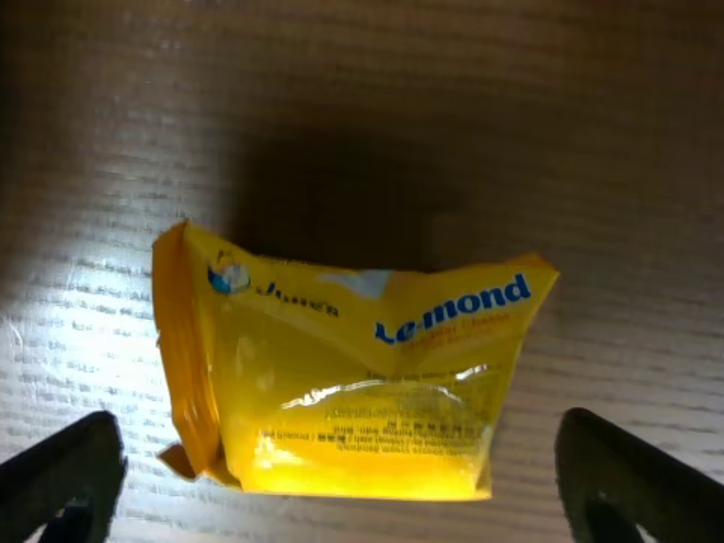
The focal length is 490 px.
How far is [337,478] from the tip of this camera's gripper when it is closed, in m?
0.006

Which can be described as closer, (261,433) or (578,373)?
(261,433)

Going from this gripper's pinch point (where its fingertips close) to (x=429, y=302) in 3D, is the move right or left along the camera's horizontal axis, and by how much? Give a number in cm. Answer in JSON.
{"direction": "right", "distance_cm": 1.8}

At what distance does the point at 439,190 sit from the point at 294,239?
0.109 ft

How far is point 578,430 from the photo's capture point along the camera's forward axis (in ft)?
0.30

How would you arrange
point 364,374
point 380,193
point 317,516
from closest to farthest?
1. point 364,374
2. point 380,193
3. point 317,516

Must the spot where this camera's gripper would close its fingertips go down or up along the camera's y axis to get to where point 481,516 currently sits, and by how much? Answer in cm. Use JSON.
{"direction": "down", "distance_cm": 3.2}

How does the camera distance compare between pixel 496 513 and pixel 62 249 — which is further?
pixel 496 513

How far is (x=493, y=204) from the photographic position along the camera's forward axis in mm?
109

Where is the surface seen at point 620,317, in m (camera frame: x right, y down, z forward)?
(0.062, 0.011, 0.120)

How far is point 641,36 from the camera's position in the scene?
10.1 centimetres

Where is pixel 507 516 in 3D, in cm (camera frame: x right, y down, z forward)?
(4.0, 6.7, 13.6)

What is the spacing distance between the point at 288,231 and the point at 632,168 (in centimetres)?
7.6

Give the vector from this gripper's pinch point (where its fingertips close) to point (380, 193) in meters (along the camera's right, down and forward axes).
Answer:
(0.010, -0.051, 0.011)

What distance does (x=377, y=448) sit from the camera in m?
0.09

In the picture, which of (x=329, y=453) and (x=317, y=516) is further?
(x=317, y=516)

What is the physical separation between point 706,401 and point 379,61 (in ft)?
0.39

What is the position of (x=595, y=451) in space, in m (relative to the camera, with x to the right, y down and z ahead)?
(0.039, 0.030, 0.084)

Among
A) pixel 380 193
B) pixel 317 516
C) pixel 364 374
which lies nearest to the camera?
pixel 364 374

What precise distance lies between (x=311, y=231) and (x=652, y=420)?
10.1 centimetres

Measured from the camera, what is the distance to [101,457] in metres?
0.09

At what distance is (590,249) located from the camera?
4.50 inches

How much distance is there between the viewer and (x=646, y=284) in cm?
11.8

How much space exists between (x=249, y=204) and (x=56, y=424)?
2.91 inches

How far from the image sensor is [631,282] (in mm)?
118

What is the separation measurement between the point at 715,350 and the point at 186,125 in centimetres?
13.6

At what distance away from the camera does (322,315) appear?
0.09 m
